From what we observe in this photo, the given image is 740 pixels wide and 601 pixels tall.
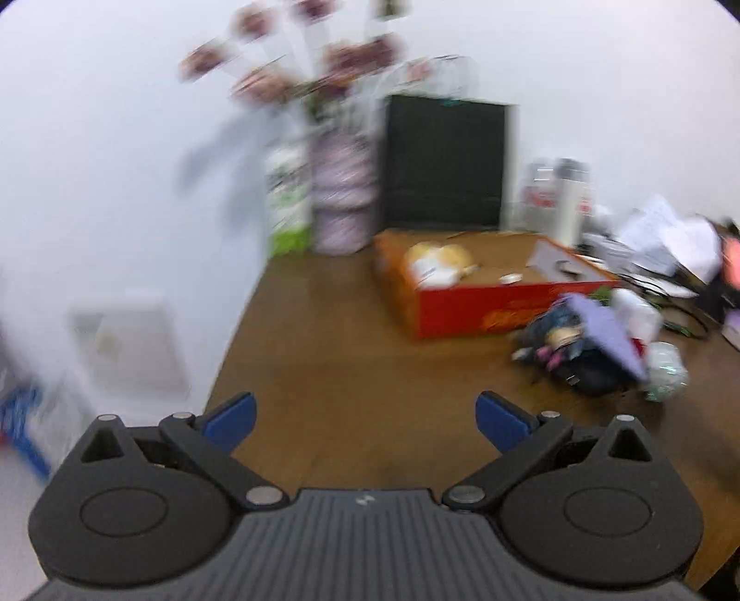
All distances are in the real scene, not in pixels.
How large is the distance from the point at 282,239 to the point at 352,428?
487 millimetres

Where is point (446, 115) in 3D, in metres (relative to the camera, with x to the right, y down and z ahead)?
(0.155, -0.380, 0.589)

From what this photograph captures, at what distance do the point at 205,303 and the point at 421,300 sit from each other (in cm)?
67.1

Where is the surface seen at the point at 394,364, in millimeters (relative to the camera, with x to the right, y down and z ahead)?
(30, 60, 374)

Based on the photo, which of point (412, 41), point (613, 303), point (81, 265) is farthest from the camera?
point (81, 265)

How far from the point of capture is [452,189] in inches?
25.65

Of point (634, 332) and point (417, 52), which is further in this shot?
point (417, 52)

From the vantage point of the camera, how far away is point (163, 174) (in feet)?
2.229

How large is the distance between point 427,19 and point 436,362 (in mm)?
728

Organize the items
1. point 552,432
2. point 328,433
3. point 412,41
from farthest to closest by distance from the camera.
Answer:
point 412,41 → point 328,433 → point 552,432

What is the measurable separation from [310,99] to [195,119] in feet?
1.012

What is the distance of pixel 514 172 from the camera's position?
2.434 ft

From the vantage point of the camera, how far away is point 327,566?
0.041m

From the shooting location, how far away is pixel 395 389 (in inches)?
13.26

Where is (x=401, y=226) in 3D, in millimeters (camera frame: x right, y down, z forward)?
(69, -166, 681)

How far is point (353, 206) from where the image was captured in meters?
0.644

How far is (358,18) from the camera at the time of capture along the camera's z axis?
1.809 feet

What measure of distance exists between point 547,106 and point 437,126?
345 mm

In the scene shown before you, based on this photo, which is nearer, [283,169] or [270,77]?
[270,77]

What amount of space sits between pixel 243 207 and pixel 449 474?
70.8 centimetres

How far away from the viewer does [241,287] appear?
0.831m

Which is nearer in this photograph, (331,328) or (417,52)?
(331,328)

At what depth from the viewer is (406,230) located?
687 mm
